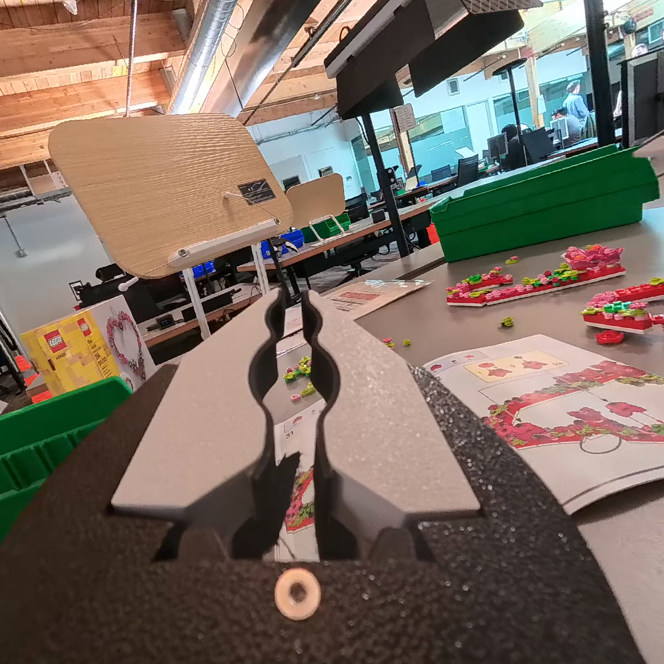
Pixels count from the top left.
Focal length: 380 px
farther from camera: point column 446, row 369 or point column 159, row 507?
I'd go with point column 446, row 369.
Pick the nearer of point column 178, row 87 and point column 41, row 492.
Going with point column 41, row 492.
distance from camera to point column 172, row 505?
Maybe 61 millimeters.
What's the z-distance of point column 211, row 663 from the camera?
42 millimeters from the camera.
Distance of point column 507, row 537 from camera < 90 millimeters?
yes
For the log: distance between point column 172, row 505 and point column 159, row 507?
About 2 millimeters.
